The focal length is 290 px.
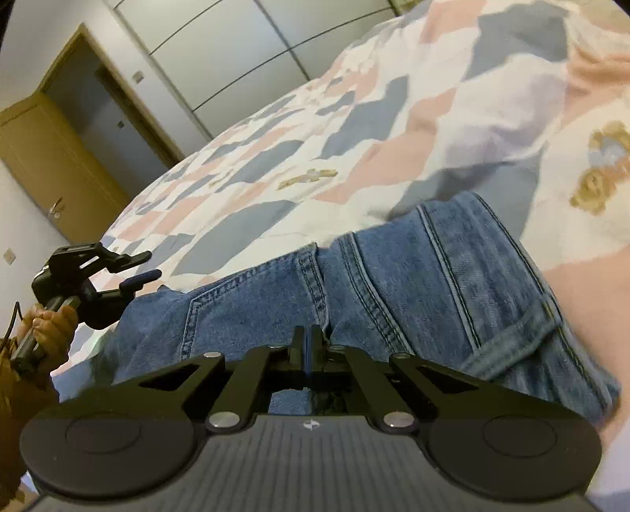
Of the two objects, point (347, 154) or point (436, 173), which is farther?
point (347, 154)

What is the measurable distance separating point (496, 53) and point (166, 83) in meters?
2.179

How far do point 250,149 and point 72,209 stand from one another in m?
1.918

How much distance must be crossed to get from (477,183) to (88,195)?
248.7cm

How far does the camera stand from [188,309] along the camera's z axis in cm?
20.0

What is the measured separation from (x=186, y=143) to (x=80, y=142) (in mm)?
1010

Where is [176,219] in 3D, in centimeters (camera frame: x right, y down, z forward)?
(-27.6, -8.2, 56.5)

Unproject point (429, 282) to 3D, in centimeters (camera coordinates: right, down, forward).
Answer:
(5.3, 1.0, 11.6)

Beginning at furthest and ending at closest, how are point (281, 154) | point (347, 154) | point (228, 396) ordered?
1. point (281, 154)
2. point (347, 154)
3. point (228, 396)

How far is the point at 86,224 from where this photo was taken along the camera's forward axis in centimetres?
173.7

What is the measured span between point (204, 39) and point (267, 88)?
605mm

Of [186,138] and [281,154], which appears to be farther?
[186,138]

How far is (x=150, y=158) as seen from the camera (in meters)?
2.233

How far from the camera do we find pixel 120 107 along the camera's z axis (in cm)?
190.0

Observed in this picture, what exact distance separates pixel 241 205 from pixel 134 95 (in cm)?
208.1

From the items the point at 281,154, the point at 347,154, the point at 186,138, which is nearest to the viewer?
the point at 347,154

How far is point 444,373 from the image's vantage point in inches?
2.75

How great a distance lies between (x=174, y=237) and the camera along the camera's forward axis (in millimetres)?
493

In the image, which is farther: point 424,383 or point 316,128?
point 316,128

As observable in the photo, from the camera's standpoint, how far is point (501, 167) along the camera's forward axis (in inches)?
7.32

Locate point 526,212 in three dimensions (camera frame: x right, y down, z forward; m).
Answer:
(0.146, -0.031, 0.150)

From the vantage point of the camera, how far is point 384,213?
237 mm

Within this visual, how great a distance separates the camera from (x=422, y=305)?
115 millimetres
